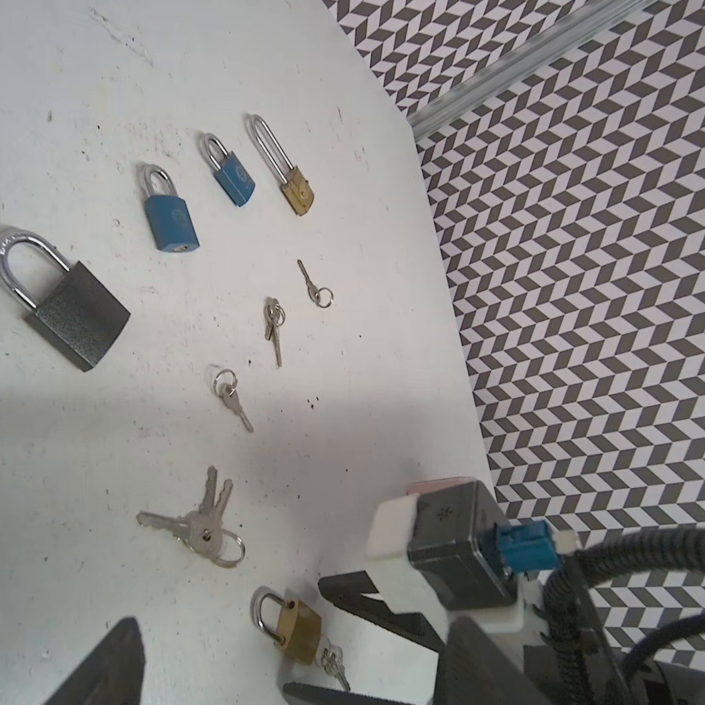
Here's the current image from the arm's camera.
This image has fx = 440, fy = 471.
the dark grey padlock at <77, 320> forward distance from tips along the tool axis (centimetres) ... 10
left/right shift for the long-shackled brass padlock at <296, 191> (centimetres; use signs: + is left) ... -1
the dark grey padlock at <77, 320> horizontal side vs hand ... left
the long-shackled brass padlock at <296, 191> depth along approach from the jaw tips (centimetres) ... 32
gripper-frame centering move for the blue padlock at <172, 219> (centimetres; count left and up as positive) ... (6, 6)
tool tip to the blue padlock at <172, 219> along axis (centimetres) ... 18
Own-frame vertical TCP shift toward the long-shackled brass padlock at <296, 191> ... up
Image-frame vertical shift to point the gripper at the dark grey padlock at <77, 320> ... up
